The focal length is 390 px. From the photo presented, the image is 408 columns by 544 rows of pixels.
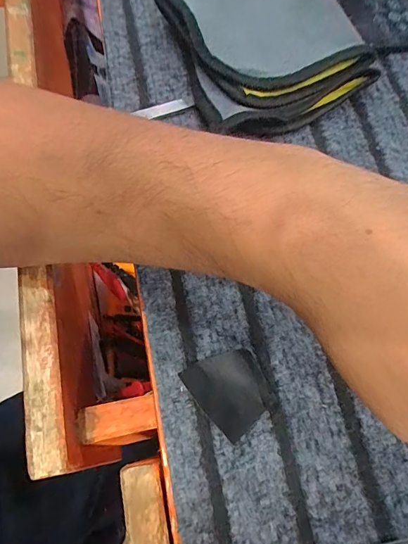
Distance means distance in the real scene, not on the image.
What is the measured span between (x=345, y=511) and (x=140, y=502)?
92 mm

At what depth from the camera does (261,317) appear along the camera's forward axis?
0.205 meters

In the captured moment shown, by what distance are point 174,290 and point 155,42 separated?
18.5 centimetres

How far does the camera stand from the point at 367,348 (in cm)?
11.6

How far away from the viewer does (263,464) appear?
17.5 cm

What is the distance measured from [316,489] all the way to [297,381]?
4.9 cm

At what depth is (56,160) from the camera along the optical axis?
5.93 inches

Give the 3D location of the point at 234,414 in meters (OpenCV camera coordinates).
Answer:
(0.015, 0.068, 0.181)

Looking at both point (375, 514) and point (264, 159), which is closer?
point (264, 159)

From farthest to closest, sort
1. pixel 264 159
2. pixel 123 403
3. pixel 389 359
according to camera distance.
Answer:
pixel 123 403
pixel 264 159
pixel 389 359

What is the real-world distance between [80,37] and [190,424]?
467 millimetres

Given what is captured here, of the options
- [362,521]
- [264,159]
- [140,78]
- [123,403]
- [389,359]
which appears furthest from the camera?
[140,78]

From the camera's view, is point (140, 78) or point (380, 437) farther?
point (140, 78)

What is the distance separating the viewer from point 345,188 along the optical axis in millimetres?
124

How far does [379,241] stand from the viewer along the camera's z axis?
0.115 meters

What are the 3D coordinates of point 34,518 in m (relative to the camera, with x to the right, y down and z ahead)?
(-0.164, 0.239, 0.370)

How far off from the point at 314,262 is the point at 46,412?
141 mm

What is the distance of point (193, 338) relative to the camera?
196 mm

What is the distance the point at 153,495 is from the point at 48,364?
78 millimetres

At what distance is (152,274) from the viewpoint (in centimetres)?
20.9

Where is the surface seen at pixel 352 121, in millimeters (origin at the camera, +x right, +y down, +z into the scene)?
(99, -100, 265)

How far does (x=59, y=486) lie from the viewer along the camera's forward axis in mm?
384

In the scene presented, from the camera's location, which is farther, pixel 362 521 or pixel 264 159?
pixel 362 521
